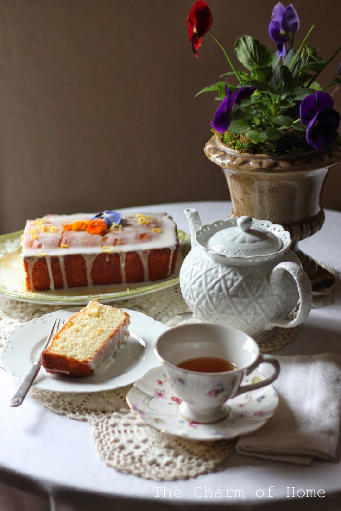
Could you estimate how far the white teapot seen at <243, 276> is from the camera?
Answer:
The white teapot seen at <243, 276> sits about 909 millimeters away.
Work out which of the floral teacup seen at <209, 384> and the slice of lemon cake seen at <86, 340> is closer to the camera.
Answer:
The floral teacup, I think.
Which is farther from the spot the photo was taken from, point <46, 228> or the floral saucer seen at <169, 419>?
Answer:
Point <46, 228> is the farther one.
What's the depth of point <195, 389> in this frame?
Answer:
783 millimeters, roughly.
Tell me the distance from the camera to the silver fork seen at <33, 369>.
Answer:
Its depth is about 878 millimeters.
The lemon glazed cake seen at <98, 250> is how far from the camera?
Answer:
1120 millimeters from the camera.
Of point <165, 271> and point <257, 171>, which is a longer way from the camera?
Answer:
Point <165, 271> is the more distant one.
